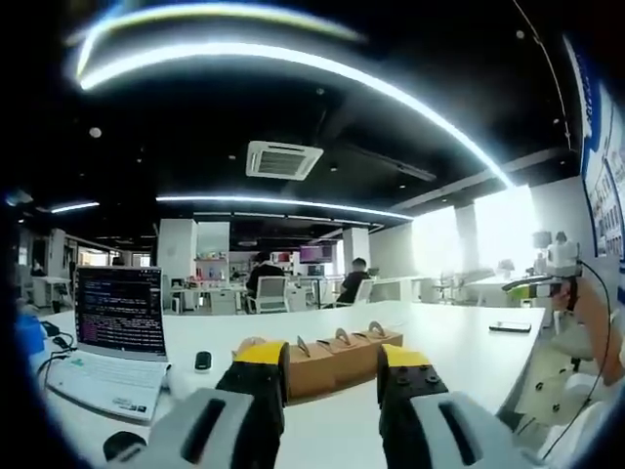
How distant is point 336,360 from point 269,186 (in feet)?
12.20

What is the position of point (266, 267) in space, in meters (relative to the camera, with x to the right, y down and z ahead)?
(-0.875, 0.227, 2.825)

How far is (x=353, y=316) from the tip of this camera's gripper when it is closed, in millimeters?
1020

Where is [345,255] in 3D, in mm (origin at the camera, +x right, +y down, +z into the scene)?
(461, 115, 5504)

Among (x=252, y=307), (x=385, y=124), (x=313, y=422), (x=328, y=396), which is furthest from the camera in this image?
(x=252, y=307)

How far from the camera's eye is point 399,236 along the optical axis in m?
5.43

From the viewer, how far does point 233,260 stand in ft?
16.18

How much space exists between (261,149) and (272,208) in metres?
2.66

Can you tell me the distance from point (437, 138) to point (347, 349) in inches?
122.14

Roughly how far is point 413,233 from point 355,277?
3.10 metres

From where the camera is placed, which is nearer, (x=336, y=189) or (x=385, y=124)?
(x=385, y=124)

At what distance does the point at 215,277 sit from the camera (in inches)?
136.26

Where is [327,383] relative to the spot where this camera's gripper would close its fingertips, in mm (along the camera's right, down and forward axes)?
(2, 214, 228)

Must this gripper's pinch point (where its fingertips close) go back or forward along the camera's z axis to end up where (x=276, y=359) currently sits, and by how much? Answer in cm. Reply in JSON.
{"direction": "back", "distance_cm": 3.6}

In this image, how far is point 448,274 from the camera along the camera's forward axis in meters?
4.21

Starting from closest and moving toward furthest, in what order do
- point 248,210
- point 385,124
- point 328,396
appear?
point 328,396 < point 385,124 < point 248,210

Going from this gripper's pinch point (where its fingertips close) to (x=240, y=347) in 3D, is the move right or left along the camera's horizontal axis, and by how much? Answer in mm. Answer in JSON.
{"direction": "left", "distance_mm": 163}

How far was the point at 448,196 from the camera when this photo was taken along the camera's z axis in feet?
13.52

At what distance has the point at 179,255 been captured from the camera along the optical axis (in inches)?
161.40

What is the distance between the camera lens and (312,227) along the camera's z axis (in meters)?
5.53

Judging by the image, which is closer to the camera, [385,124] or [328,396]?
[328,396]

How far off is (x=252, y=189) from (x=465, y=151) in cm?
390.8

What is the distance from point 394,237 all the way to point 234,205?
13.995ft

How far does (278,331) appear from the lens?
80.8 centimetres

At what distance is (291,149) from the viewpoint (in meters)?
2.26

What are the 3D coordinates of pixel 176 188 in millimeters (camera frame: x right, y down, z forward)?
(-2875, -1196, 2991)

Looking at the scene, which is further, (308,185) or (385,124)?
(308,185)
